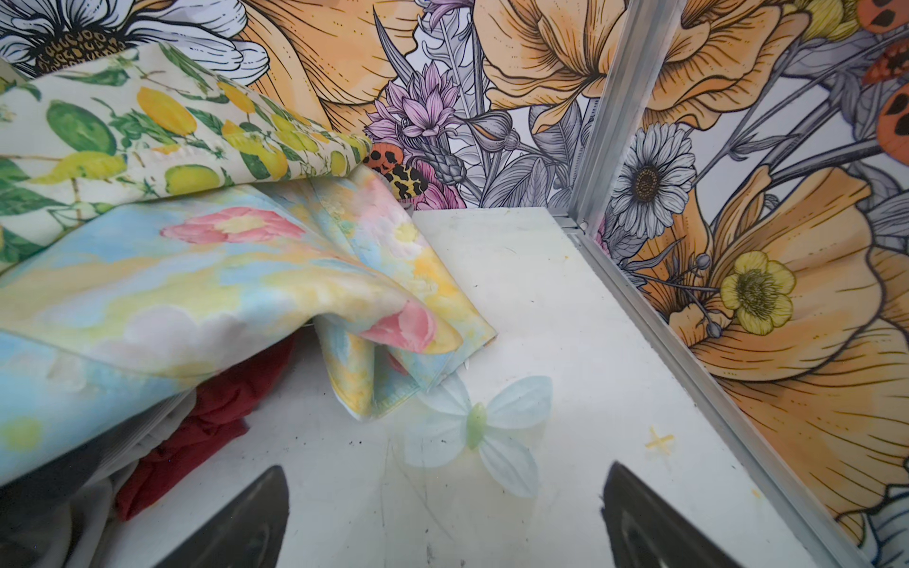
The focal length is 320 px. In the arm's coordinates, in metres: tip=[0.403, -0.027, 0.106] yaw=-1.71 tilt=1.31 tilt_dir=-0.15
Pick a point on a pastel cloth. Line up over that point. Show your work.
Pastel cloth: pixel (147, 297)
Where the gripper would land: (435, 564)
Error right in the picture ≈ -0.083 m
Error up in the picture ≈ 0.031 m
Picture right, in the arm's axes = (cos(yaw), sin(yaw)) = (cos(-1.71), sin(-1.71)) = (-0.139, -0.990)
Picture up, in the arm's axes = (-sin(yaw), cos(yaw)) = (0.990, -0.139)
Move = error right × picture right + error up × picture up = -0.083 × (-0.139, -0.990) + 0.031 × (0.990, -0.139) = (0.042, 0.078) m
Target = tip + move = (0.403, -0.027) + (0.042, 0.078) = (0.445, 0.051) m
Length of the move = √(0.042² + 0.078²) = 0.089 m
Lined up already (within 0.02 m)? 0.089 ≥ 0.02, so no
